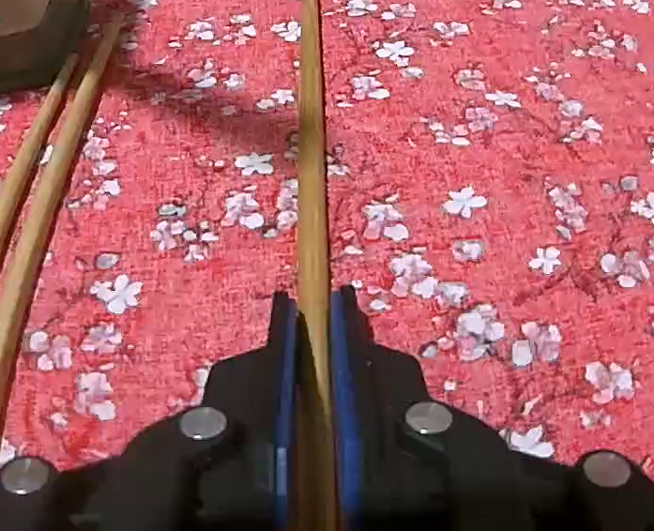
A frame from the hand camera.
What's the distance from my viewpoint to the point at 139,206?
15.5 centimetres
What's the distance from my viewpoint to the point at 427,133?
16.4 centimetres
What's the distance from my viewpoint to the point at 614,76?
17.3 centimetres
What's the distance from my viewpoint to the point at 486,239?
14.3 centimetres
What's the distance from my viewpoint to the point at 488,293?
13.5 centimetres
What's the distance from my viewpoint to the point at 444,9?
19.5 centimetres
